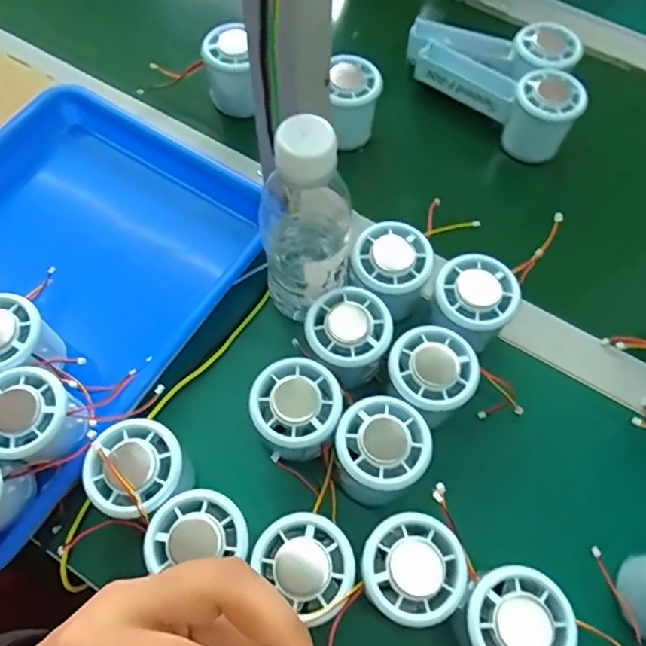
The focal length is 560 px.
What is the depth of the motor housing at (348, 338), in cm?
40.2
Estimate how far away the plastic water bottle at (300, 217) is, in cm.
37.0
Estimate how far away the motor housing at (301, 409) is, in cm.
37.9
